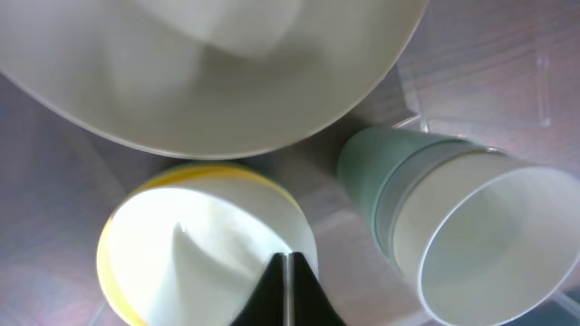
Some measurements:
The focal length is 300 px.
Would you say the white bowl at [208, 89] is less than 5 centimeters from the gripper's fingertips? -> no
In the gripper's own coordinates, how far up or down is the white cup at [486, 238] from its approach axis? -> 3.1 centimeters down
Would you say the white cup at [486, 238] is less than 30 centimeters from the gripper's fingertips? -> yes
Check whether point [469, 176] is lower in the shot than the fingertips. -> no
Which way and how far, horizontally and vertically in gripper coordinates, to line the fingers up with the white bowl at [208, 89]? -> 4.7 centimeters left / 3.6 centimeters up
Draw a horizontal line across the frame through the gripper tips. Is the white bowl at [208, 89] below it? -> no
